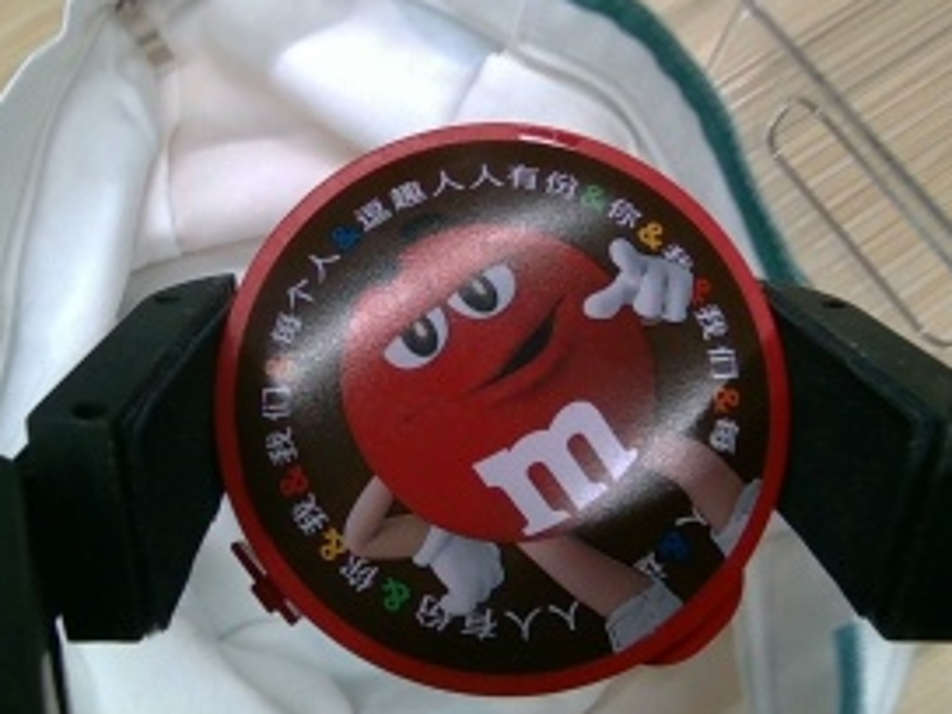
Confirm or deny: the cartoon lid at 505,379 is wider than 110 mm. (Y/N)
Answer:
N
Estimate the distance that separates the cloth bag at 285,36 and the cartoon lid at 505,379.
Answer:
About 204 mm
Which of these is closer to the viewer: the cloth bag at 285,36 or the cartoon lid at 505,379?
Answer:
The cartoon lid
